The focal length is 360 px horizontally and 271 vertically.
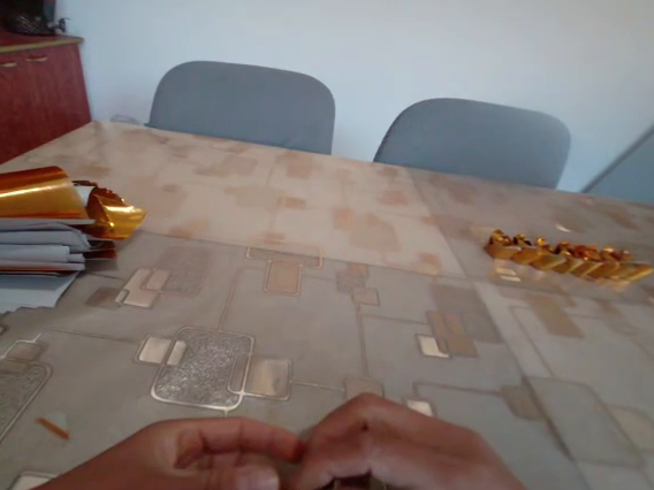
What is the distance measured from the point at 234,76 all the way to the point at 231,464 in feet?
2.546

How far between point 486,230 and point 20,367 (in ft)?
1.949

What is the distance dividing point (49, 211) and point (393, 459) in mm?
353

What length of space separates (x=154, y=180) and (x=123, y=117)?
1361 mm

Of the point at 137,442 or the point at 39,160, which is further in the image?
the point at 39,160

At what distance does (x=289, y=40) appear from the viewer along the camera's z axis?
122.1 cm

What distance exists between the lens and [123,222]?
365 mm

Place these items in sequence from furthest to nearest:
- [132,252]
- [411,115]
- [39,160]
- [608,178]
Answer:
[608,178] > [411,115] > [39,160] > [132,252]

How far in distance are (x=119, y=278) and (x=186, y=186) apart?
231 mm

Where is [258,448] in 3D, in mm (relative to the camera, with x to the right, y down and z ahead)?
(-40, 149, 217)

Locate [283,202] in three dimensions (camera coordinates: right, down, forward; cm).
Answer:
(-6.6, -8.5, 52.3)

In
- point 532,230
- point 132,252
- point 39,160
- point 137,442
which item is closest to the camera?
point 137,442

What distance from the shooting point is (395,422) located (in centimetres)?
19.2

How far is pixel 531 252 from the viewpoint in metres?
0.526

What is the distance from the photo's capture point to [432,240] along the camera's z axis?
532mm

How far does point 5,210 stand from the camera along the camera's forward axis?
11.48 inches

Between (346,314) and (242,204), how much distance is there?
0.246 m

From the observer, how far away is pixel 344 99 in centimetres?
142.6

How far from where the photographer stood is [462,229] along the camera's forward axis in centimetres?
58.0

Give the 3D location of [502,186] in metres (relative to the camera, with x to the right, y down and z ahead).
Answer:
(0.354, -0.168, 0.796)

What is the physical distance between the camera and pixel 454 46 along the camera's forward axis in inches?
55.77

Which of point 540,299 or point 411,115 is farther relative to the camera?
point 411,115

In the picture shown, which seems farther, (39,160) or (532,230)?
(532,230)
